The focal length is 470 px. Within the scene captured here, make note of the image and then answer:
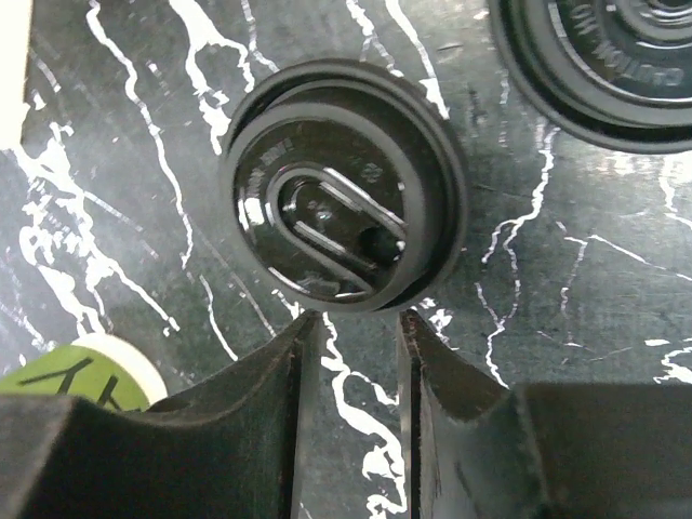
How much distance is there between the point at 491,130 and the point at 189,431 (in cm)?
12.0

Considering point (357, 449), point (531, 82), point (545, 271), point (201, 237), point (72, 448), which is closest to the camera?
point (72, 448)

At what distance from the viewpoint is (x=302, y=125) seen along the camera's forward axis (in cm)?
14.1

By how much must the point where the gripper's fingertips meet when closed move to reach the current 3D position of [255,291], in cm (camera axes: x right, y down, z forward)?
(-4.1, -0.6, 5.1)

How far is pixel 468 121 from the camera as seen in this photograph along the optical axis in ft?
0.454

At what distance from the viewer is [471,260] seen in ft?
0.517

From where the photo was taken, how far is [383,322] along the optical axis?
0.183 metres

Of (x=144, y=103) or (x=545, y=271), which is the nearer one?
(x=545, y=271)

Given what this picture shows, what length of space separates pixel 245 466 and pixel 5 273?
25.1cm

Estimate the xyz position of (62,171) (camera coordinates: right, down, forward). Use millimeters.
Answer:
(-121, -38, 210)

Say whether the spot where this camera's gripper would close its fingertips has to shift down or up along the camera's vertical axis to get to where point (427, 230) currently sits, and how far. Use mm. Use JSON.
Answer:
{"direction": "up", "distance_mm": 28}

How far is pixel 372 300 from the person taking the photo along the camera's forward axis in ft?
0.520

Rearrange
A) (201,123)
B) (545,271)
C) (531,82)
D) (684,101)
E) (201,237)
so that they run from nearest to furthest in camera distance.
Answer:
(684,101) < (531,82) < (545,271) < (201,123) < (201,237)

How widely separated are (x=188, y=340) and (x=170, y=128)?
0.101 m

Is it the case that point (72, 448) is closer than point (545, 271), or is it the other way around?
point (72, 448)

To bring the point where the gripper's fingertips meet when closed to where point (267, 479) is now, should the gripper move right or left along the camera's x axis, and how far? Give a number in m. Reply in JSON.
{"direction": "left", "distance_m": 0.017}

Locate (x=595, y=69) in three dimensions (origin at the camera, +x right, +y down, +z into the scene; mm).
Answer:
(58, -44, 104)

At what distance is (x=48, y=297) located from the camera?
0.255 m

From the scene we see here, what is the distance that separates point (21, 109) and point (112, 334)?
112mm

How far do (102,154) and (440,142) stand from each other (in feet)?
0.457

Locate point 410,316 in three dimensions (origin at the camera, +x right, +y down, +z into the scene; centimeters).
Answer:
(1.9, 1.6, 13.5)

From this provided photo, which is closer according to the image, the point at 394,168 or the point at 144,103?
the point at 394,168

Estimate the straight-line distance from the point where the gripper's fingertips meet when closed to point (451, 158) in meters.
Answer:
0.058

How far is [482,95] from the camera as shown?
0.134 m

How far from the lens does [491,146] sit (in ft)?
0.456

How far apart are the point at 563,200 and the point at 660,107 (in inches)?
1.58

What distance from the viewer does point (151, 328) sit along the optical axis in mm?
235
